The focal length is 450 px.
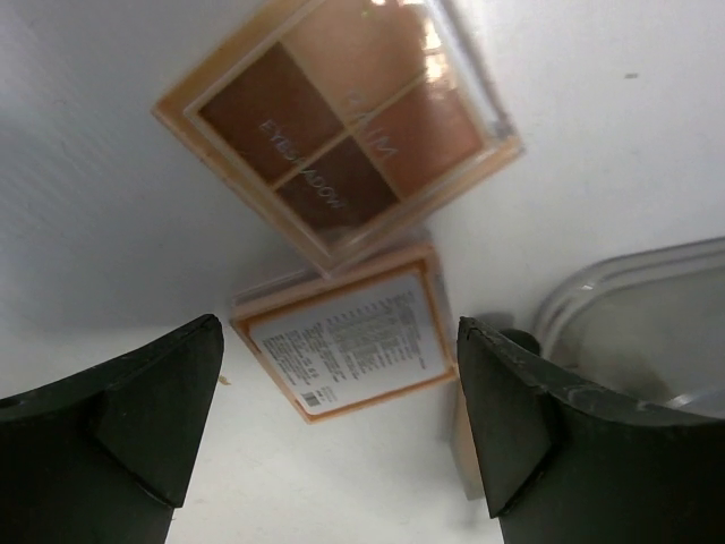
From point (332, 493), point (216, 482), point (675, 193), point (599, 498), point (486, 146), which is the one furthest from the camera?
point (332, 493)

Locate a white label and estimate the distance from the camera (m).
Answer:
(346,346), 0.161 m

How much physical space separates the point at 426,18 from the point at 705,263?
0.465 ft

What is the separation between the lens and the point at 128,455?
0.294 ft

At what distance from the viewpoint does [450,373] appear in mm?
181

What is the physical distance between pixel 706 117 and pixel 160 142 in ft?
0.517

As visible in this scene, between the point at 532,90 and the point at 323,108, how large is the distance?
0.189 feet

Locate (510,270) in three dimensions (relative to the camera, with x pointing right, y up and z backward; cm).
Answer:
(5.7, 0.2, -16.2)

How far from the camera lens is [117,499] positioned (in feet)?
0.282

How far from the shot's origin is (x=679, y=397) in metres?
0.125

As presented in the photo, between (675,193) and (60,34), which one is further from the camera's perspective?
(675,193)

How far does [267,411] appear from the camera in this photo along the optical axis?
19.6 cm

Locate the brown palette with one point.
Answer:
(340, 119)

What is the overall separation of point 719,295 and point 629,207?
0.045 metres

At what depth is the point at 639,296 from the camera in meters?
0.156

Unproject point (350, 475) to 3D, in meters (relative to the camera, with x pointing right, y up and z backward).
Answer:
(-0.002, -0.111, -0.247)

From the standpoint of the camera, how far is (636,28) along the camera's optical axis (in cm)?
11.3

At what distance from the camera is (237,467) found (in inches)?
8.78

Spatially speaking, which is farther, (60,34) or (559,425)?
(60,34)
